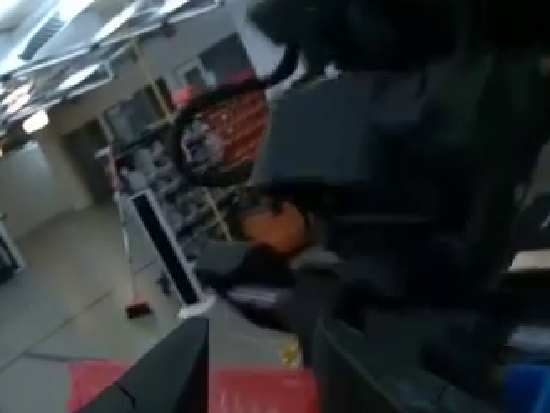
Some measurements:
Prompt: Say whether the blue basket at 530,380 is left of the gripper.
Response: nope

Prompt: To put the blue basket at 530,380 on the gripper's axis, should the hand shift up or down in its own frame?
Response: down

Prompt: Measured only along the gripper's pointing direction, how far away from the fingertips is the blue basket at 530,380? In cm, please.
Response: 16.1 centimetres

